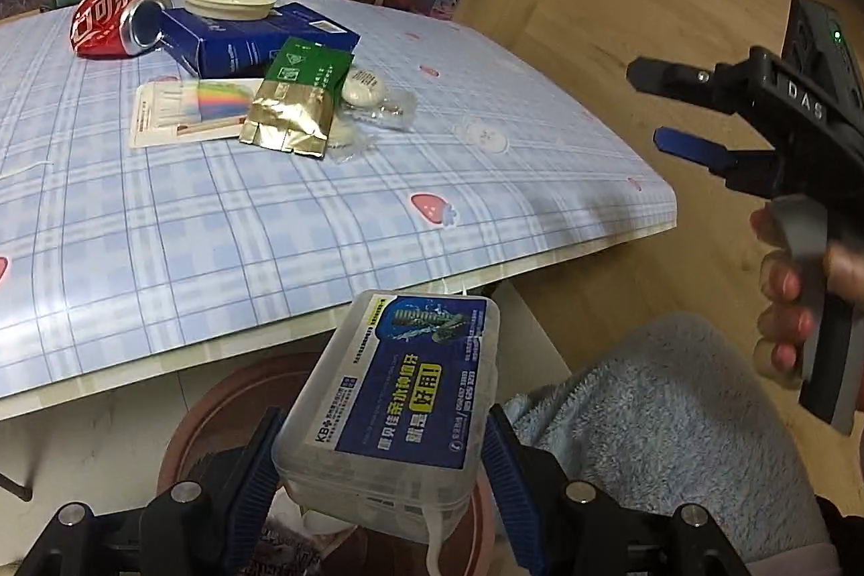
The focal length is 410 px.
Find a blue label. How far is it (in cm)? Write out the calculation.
Pixel: (411, 406)
Edges: (344, 366), (475, 385)
Span in the image = sqrt((475 - 344)^2 + (385 - 366)^2) = 132 px
True span: about 3.7 cm
Distance from the camera = focal length * true span / span in the image = 410 * 3.7 / 132 = 11.5 cm
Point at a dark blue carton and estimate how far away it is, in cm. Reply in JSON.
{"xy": [210, 49], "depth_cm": 23.3}
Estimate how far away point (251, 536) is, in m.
0.074
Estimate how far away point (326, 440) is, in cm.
9.8
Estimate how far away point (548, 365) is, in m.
0.891
